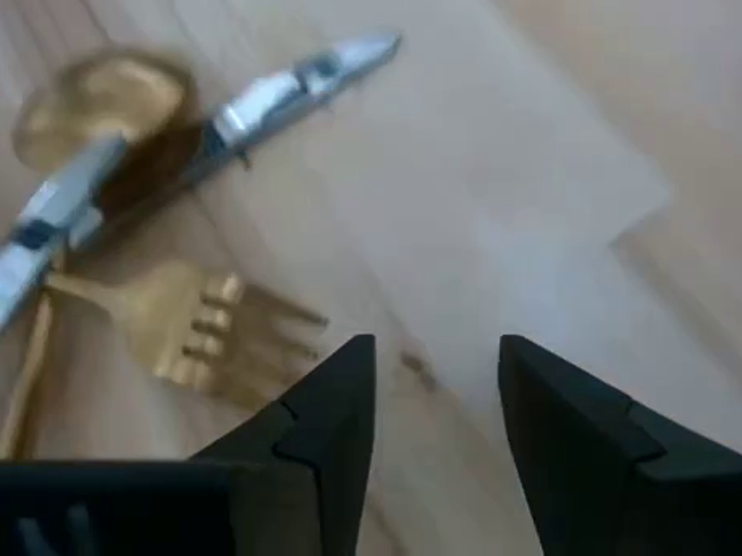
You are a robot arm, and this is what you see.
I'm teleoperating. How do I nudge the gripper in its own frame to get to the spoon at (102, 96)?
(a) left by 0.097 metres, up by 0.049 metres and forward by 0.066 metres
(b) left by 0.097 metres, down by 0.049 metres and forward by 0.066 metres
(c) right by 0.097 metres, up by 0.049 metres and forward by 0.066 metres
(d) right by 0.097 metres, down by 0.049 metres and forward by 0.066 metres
a
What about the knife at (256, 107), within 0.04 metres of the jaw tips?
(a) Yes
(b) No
b
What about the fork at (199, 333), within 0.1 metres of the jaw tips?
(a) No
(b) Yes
b
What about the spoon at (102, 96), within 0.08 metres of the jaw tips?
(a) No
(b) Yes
a
